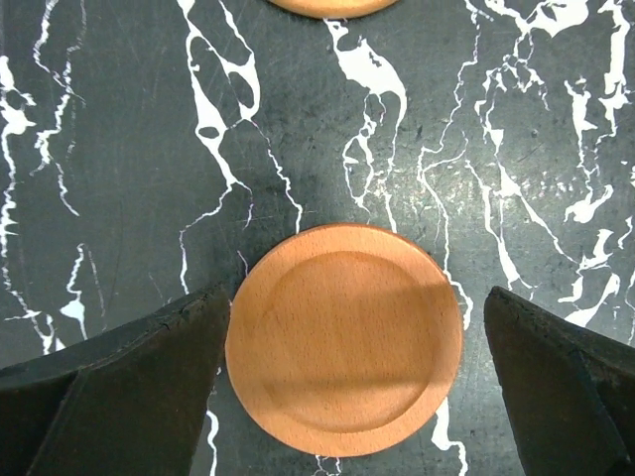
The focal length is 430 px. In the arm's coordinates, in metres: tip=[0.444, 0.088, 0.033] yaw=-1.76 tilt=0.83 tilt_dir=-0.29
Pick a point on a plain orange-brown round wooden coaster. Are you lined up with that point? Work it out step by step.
Plain orange-brown round wooden coaster: at (344, 334)
Where the gripper would land if lowered straight down: (352, 288)
Gap right in the image ≈ -0.003 m
Gap up in the image ≈ -0.018 m
Image right, in the arm's axes = (cos(yaw), sin(yaw)) = (cos(-1.76), sin(-1.76)) = (-0.188, -0.982)
Image up, in the arm's axes = (-sin(yaw), cos(yaw)) = (0.982, -0.188)
Move = gap right · image right + gap up · image up = -0.003 · (-0.188, -0.982) + (-0.018) · (0.982, -0.188) = (-0.017, 0.006) m
Target = tip + move = (0.444, 0.088) + (-0.017, 0.006) = (0.427, 0.094) m
Distance to move = √((-0.017)² + 0.006²) = 0.018 m
Lined up (within 0.02 m)? 0.018 < 0.02, so yes
